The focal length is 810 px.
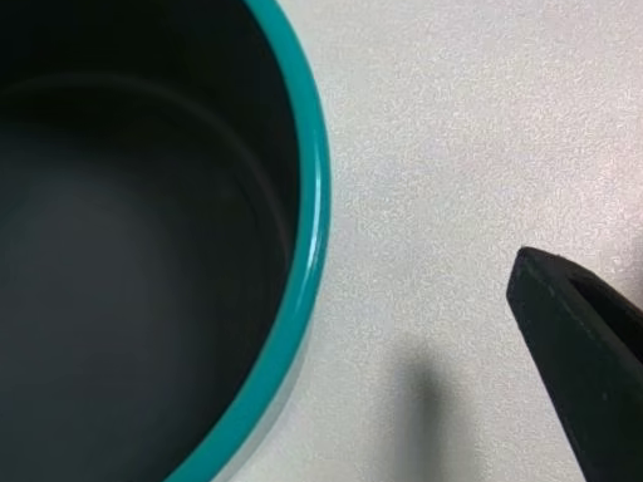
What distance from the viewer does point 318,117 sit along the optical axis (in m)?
0.110

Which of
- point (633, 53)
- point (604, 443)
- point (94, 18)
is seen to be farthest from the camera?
point (633, 53)

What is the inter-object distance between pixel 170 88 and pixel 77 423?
0.244 ft

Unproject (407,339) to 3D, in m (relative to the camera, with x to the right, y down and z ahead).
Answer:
(0.016, 0.019, 0.164)

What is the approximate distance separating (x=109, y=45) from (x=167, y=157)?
0.026m

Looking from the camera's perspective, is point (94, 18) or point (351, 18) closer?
point (94, 18)

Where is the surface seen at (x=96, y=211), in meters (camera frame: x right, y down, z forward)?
(-0.049, -0.007, 0.170)

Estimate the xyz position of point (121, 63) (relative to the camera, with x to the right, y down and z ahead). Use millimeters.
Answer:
(-43, -39, 172)

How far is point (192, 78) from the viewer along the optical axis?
16.7 cm

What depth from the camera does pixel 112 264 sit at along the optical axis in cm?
16.7

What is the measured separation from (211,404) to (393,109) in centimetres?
7.1

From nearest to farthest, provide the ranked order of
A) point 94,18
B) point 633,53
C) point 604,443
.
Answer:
point 604,443
point 94,18
point 633,53

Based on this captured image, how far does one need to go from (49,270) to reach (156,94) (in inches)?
1.78

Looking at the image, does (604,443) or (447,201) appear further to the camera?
(447,201)

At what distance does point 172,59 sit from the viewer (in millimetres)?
165

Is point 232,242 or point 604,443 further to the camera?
point 232,242

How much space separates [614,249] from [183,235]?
3.26 inches

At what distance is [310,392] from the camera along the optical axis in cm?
16.1

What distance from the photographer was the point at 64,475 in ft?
0.509

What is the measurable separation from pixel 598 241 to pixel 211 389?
0.079 meters

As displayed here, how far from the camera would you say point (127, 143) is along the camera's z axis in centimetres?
17.4

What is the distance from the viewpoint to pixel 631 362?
0.099 metres

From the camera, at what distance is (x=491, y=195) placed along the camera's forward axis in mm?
171
